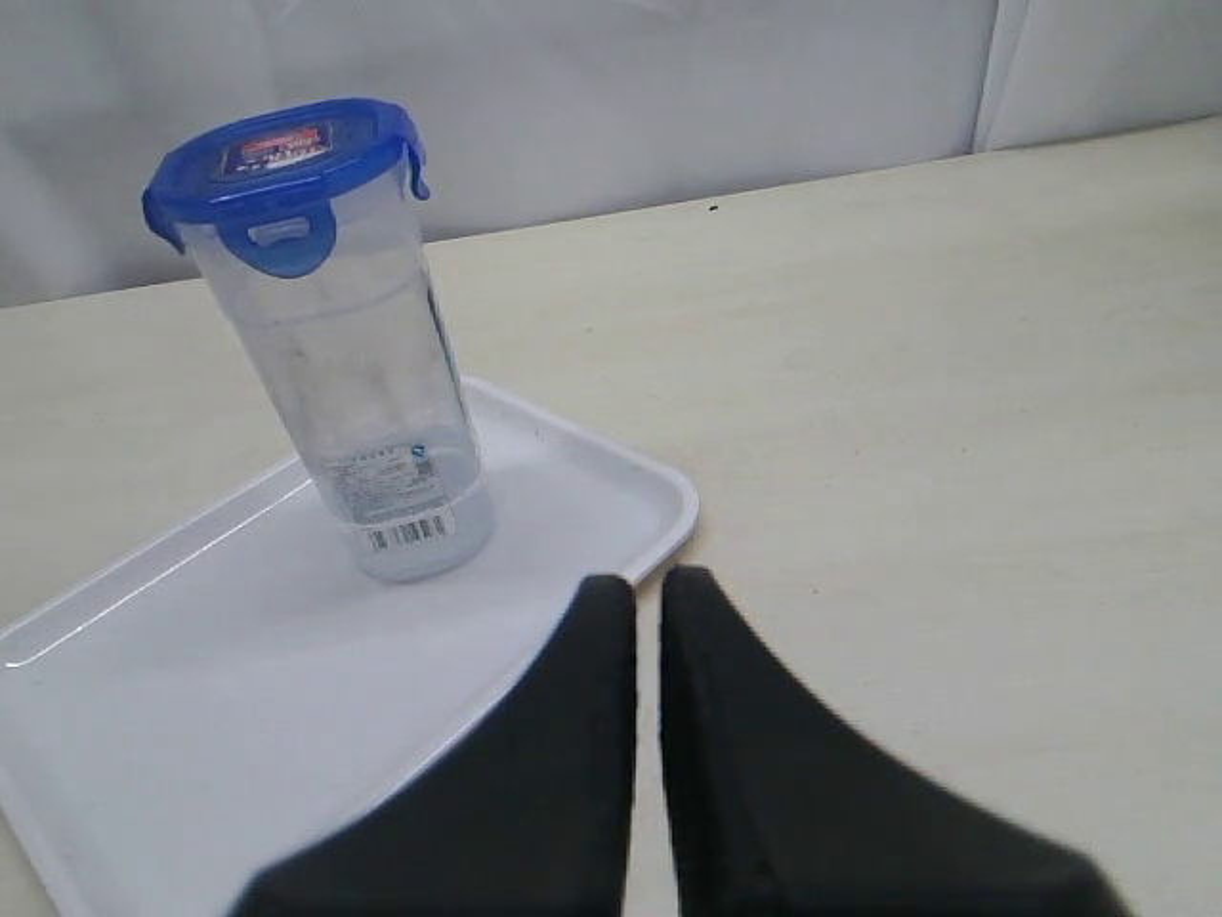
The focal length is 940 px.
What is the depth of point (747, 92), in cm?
64.9
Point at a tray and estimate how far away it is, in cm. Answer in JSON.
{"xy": [174, 709], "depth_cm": 35.2}
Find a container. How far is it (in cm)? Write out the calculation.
Location: (373, 383)
Edge pixels: (270, 113), (347, 524)
Span in pixels = √((347 - 270)² + (524 - 113)²) = 418 px
Real span ≈ 14.8 cm
Distance from the camera = focal length × real span / span in pixels = 940 × 14.8 / 418 = 33.3 cm
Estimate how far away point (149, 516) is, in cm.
45.8
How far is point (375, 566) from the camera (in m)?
0.386
